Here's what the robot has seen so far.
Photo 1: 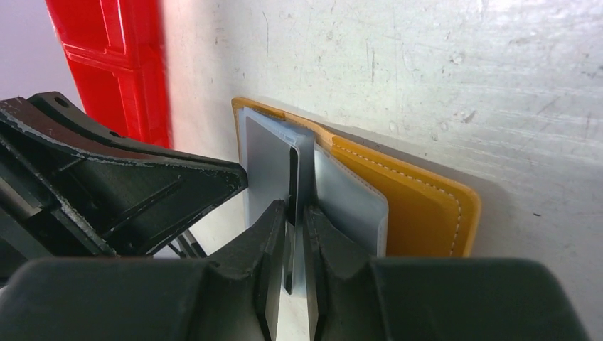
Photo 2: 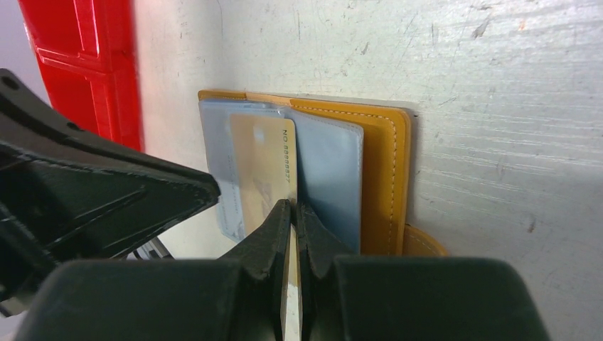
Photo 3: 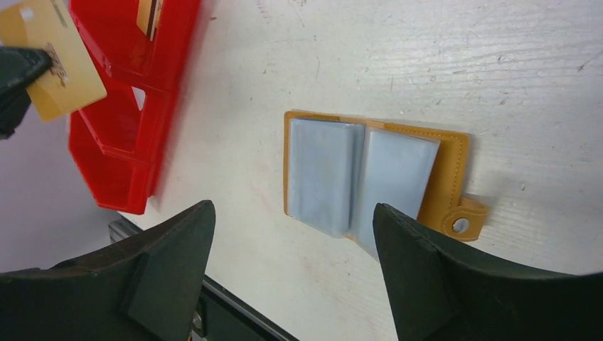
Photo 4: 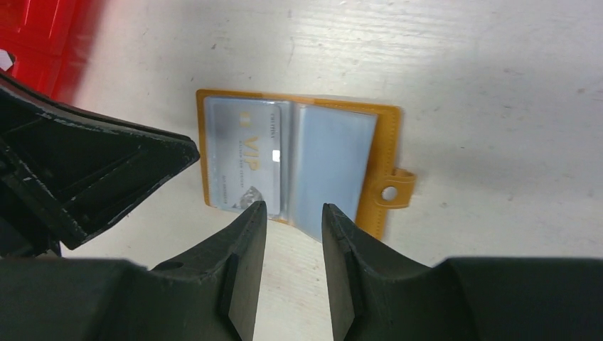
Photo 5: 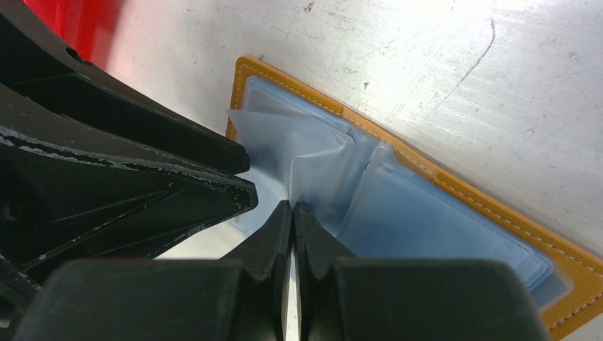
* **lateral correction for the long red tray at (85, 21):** Left
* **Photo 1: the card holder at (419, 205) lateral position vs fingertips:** Right: 4.3cm
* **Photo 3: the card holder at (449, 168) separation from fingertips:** 11.3cm
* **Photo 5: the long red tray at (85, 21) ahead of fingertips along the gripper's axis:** 13.3cm
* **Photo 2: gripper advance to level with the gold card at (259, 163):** 2.3cm
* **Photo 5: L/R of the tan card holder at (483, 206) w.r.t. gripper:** Right
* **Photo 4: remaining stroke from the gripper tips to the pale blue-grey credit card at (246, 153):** 8.6cm
